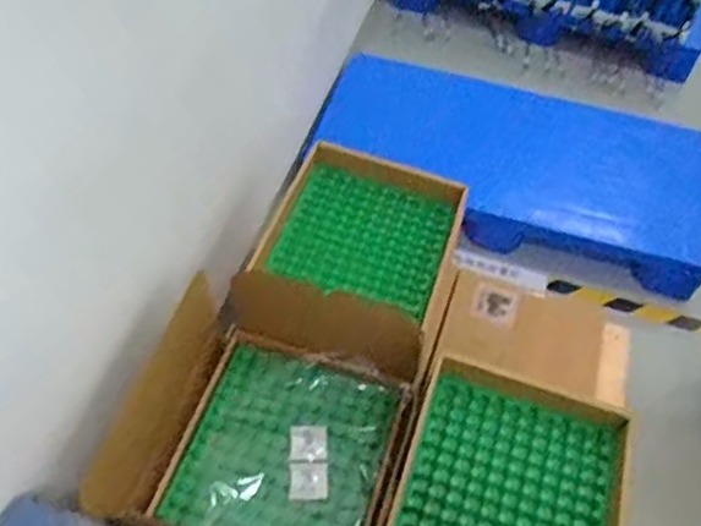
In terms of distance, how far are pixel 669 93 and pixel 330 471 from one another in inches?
82.47

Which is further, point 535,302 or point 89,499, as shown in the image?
point 535,302

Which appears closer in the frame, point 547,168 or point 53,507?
point 53,507

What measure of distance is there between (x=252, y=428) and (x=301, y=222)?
454 mm

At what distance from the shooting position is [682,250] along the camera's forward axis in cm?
200.5

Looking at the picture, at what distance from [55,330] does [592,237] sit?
4.714ft

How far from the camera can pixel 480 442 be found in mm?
1154

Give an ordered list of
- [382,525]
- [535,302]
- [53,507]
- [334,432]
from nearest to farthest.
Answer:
1. [53,507]
2. [382,525]
3. [334,432]
4. [535,302]

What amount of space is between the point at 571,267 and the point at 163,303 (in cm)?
121.1

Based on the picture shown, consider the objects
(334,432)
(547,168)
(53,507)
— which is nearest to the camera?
(53,507)

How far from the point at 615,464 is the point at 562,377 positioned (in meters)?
0.44

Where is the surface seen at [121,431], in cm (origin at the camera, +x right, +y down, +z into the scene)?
(-32.1, 23.6, 101.5)

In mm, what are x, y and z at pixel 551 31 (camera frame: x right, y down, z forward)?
(706, -816, 2543)

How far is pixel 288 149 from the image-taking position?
105.60 inches

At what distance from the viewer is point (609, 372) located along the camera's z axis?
1.59 metres

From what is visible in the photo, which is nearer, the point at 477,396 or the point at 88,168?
the point at 88,168

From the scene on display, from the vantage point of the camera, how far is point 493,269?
6.439 ft

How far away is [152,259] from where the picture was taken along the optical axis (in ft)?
3.74

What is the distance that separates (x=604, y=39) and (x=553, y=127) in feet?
2.09

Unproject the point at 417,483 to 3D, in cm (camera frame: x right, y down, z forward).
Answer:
(10.0, 32.9, 107.8)

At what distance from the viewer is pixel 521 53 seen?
2579mm

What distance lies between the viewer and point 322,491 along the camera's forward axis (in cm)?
106.8

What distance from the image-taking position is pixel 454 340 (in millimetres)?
1511
